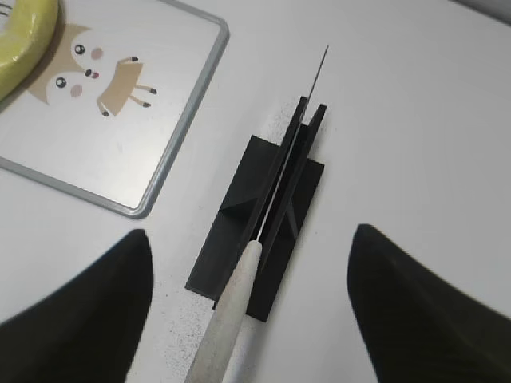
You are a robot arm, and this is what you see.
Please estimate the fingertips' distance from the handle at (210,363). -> Close to 0.114 m.
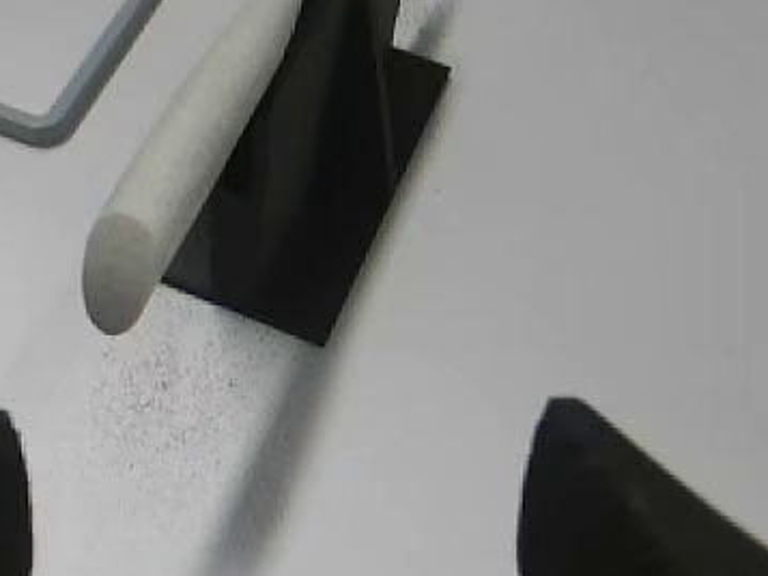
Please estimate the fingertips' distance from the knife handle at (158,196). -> Close to 0.140 m.
